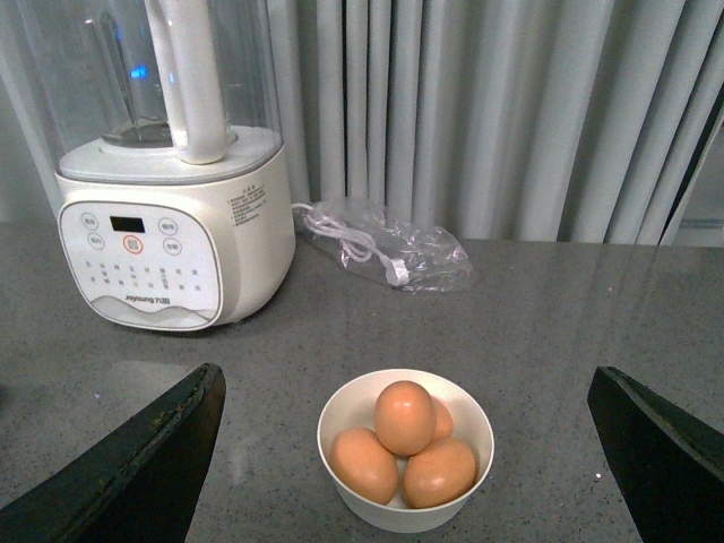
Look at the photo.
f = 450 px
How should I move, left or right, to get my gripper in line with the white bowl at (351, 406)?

left

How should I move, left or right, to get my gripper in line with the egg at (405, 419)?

right

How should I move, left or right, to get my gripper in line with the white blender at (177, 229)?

left

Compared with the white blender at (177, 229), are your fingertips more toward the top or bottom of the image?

bottom

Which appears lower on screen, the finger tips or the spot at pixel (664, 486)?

the spot at pixel (664, 486)

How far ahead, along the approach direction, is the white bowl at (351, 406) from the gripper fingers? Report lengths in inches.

approximately 6.7in

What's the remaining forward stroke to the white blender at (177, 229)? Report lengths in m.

approximately 0.273m

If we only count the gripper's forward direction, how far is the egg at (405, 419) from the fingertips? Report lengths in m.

approximately 0.123m

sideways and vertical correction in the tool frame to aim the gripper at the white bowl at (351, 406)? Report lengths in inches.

0.7in to the left / 7.3in down

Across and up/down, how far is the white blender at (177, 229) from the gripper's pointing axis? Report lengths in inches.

6.6in to the left / 3.3in down

